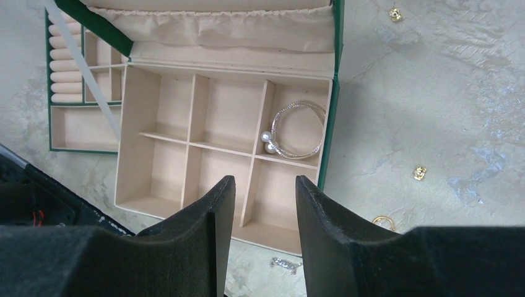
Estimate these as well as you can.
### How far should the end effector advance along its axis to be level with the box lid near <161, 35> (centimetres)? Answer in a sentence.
Only counting the approach direction, the box lid near <161, 35> is forward of the fingertip plane by 16.6cm.

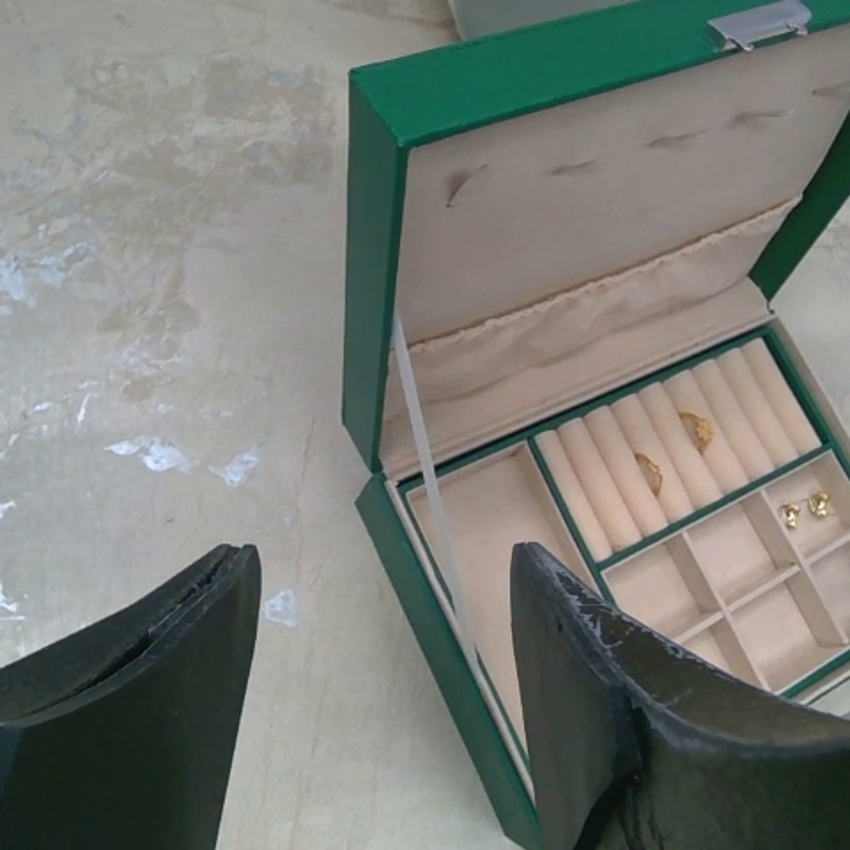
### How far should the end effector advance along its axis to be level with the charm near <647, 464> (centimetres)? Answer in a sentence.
Only counting the approach direction, the charm near <647, 464> is forward of the fingertip plane by 14.4cm.

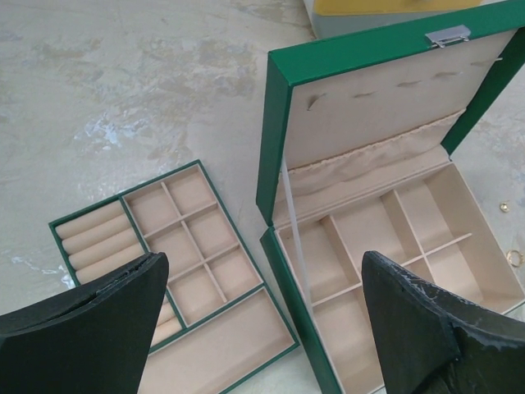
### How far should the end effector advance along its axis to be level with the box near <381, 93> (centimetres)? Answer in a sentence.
Only counting the approach direction, the box near <381, 93> is forward of the fingertip plane by 15.7cm.

